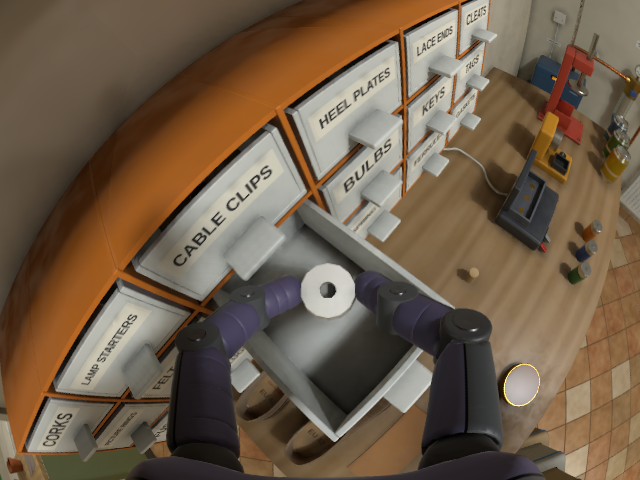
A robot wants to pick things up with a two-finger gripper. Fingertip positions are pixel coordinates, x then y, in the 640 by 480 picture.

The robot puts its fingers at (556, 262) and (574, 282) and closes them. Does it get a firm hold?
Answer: No

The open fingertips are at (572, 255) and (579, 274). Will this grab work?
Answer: No

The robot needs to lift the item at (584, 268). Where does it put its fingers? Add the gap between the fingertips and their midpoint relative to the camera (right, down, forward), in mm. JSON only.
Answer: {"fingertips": [[573, 262], [583, 284]], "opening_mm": 54, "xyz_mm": [555, 72, 389]}

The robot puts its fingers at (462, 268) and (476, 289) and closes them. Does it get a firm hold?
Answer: Yes

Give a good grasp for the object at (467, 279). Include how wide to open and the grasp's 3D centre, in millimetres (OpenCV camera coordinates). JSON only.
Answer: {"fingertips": [[462, 270], [477, 284]], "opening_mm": 42, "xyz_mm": [299, 76, 480]}

